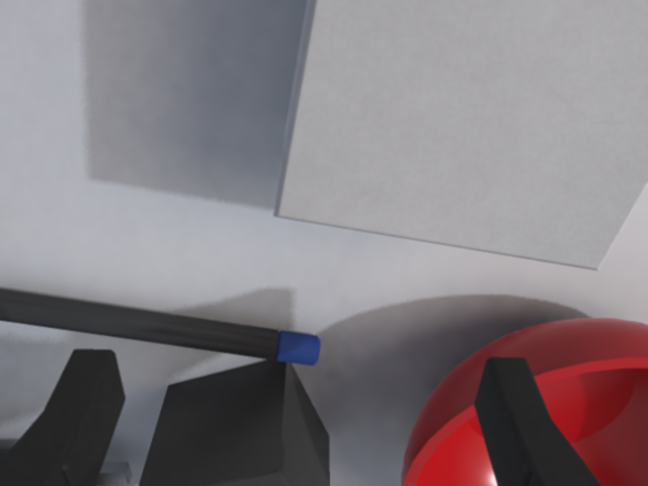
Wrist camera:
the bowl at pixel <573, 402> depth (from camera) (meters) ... 0.169
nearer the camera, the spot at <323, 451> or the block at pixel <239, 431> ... block at pixel <239, 431>
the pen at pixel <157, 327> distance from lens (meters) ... 0.148
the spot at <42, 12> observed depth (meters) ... 0.112
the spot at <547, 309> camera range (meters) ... 0.154
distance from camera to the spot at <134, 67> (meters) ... 0.118
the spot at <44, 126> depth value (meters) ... 0.125
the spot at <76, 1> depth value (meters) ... 0.111
